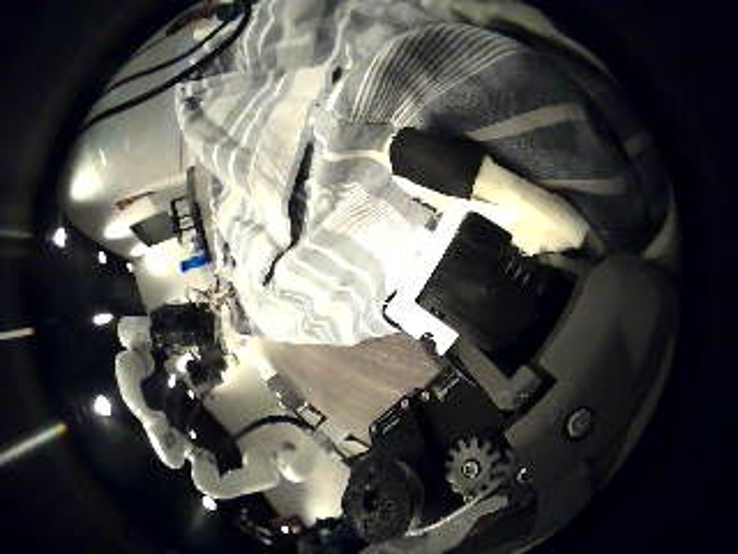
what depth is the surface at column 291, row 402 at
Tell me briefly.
The depth is 1504 millimetres.

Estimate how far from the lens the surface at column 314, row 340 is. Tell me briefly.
About 172 millimetres from the camera.

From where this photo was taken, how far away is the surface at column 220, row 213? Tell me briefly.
I'd say 122 millimetres.

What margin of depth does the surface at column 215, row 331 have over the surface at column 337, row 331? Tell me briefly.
I'd say 141 millimetres.

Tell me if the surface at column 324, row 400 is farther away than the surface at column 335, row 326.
Yes.

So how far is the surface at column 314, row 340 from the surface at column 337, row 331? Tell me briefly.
50 millimetres

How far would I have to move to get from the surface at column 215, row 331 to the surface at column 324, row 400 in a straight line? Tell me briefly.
About 280 millimetres, straight-line.

